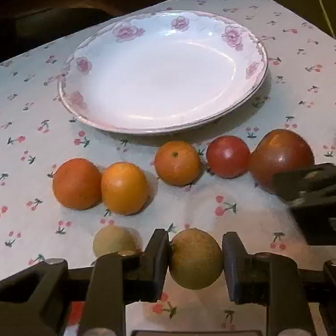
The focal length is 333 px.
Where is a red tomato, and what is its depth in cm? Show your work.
Pixel: (228, 156)
Opposite edges: (227, 135), (227, 178)
Size in pixels = 178 - 135 = 43 px
Physical size ~ 3.0 cm
Distance from the camera = focal length * physical size / size in pixels = 333 * 3.0 / 43 = 23.2 cm
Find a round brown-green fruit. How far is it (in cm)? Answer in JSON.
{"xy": [195, 258], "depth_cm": 14.1}
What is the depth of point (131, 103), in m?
0.286
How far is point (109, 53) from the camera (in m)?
0.324
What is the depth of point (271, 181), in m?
0.209
